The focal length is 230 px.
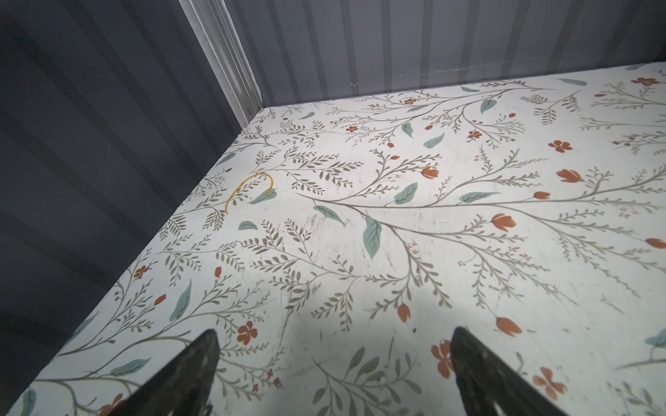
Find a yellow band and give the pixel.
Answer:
(246, 180)

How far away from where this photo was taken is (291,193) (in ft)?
0.823

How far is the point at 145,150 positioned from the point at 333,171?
0.242 meters

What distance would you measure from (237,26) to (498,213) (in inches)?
17.80

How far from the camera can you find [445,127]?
0.269 m

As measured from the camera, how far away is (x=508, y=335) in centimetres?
13.1

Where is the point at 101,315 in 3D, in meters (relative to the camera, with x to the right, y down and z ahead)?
(-0.197, 0.085, 0.198)

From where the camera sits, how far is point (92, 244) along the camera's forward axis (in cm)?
24.8

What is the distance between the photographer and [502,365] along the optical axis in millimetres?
72

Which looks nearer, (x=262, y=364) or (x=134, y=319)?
(x=262, y=364)

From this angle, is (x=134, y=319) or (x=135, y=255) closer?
(x=134, y=319)

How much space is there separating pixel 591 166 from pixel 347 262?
0.215 metres

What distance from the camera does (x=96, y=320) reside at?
0.196 metres

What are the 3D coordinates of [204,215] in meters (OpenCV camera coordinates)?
(-0.143, 0.008, 0.258)

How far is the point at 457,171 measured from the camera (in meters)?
0.221

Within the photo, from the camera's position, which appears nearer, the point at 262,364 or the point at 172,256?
the point at 262,364

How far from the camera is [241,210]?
0.820 ft

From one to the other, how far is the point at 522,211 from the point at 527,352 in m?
0.097
